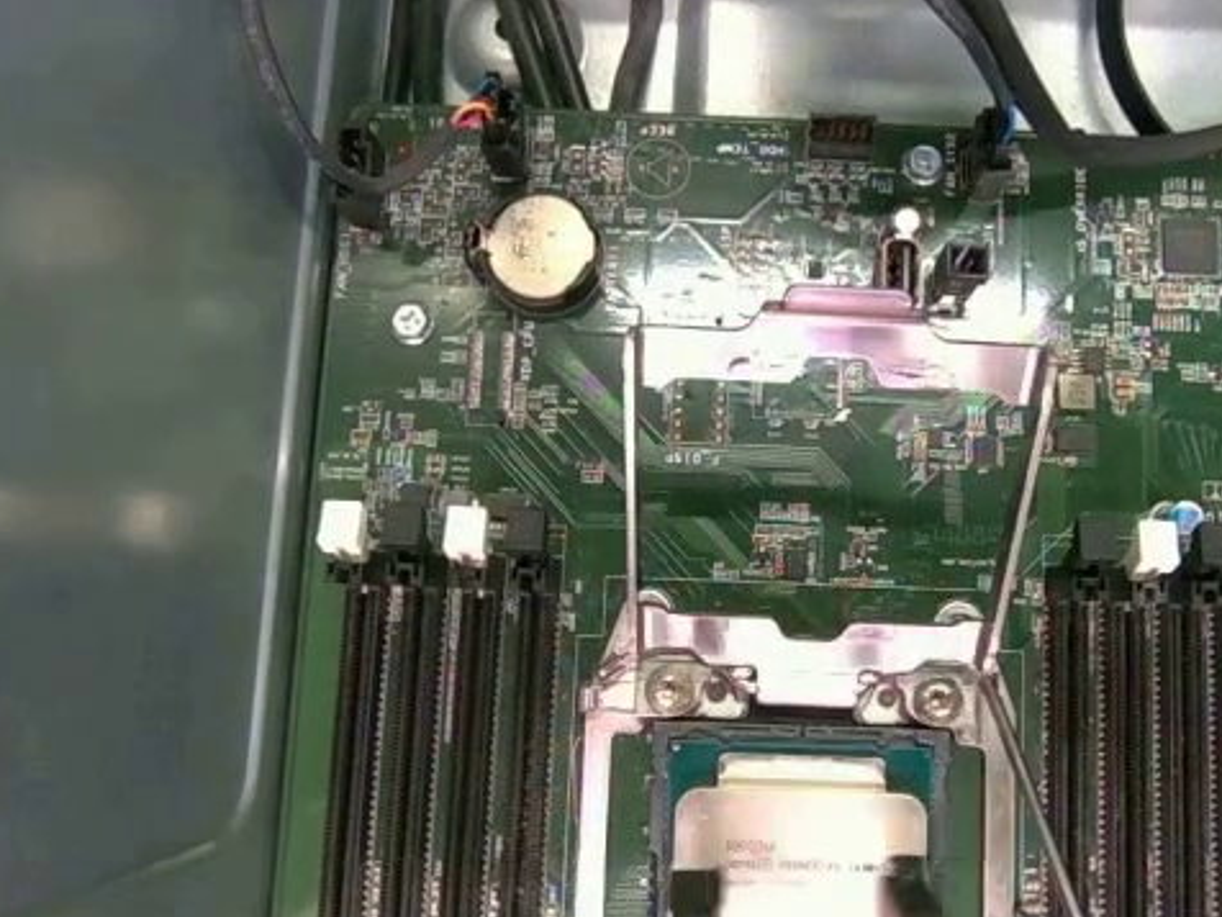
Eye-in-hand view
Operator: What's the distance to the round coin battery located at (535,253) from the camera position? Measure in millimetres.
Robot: 185
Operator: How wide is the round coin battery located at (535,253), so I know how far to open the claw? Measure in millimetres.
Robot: 23
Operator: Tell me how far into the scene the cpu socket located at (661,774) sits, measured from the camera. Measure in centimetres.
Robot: 17.4
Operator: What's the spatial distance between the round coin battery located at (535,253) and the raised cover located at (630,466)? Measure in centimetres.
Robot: 4.2
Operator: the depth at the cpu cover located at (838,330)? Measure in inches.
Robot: 7.4
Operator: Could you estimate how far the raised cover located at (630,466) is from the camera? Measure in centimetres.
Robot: 18.4
